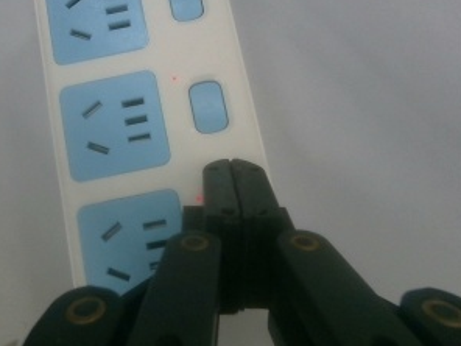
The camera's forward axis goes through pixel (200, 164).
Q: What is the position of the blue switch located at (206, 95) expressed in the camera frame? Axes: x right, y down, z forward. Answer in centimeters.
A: (0.2, -2.4, 11.6)
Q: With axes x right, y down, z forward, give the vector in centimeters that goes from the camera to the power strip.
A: (-1.7, -2.1, 11.6)
